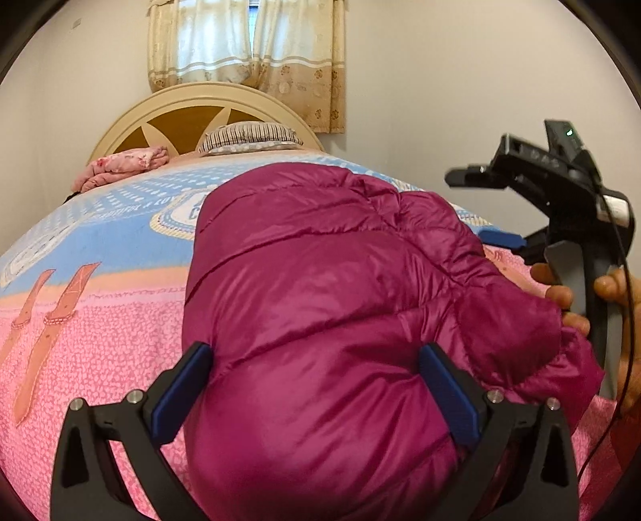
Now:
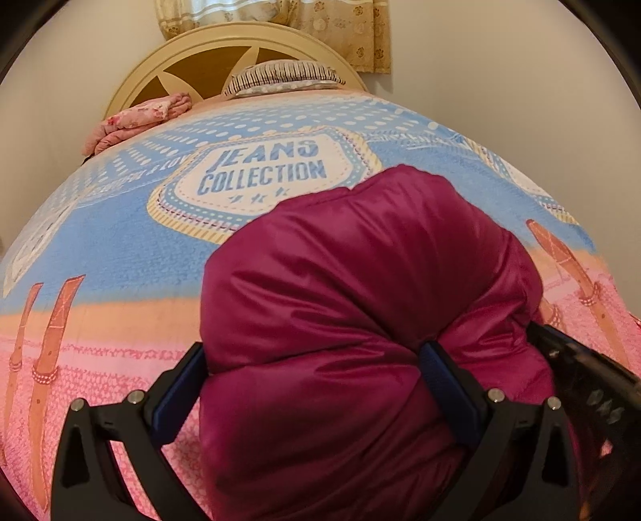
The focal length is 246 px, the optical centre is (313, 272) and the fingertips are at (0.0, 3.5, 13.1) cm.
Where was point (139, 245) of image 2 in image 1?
[148, 245]
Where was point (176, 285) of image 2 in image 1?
[180, 261]
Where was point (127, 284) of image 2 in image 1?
[142, 262]
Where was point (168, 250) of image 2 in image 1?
[172, 246]
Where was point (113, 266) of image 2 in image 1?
[128, 255]
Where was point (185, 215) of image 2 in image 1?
[181, 229]
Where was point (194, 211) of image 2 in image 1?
[188, 227]
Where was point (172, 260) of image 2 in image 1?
[175, 251]
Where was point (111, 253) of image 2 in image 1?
[125, 249]
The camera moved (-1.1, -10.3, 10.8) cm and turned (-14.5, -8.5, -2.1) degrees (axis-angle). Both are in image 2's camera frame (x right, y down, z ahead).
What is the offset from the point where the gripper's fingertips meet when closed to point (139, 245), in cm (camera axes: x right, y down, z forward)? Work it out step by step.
In image 1: (148, 245)
Lens distortion: large, but it mostly cancels out here
With the camera's turn undone = (148, 245) rotated by (14.5, 8.5, 2.1) degrees = (190, 178)
Parallax in y = 178 - 245 = -67 px
Pixels from centre = 178 - 272 = -94 px
Depth = (focal length * move down - pixels from centre * move ahead) / parallax = (246 * (-10.3) - (-94) * 10.8) / (-67) = (-2533.8 - (-1015.2)) / (-67) = -1518.6 / (-67) = 22.7 cm
Right of the camera ~ -19.9 cm
Down from the camera ~ -3.0 cm
From the fingertips = (right, down, depth) - fingertips = (-19.9, -3.0, 22.7) - (0.0, 3.5, 13.1) = (-19.9, -6.5, 9.6) cm
Would the fingertips close on that exact spot? no
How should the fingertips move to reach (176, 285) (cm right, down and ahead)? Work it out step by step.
In image 1: (180, 261)
Lens distortion: large, but it mostly cancels out here
With the camera's turn undone = (180, 261) rotated by (14.5, 8.5, 2.1) degrees = (221, 195)
Parallax in y = 195 - 285 = -90 px
Pixels from centre = 195 - 272 = -77 px
Depth = (focal length * move down - pixels from centre * move ahead) / parallax = (246 * (-10.3) - (-77) * 10.8) / (-90) = (-2533.8 - (-831.6)) / (-90) = -1702.2 / (-90) = 18.9 cm
Right of the camera ~ -11.9 cm
Down from the camera ~ 1.1 cm
From the fingertips = (right, down, depth) - fingertips = (-11.9, 1.1, 18.9) - (0.0, 3.5, 13.1) = (-11.9, -2.4, 5.8) cm
Would the fingertips close on that exact spot? no
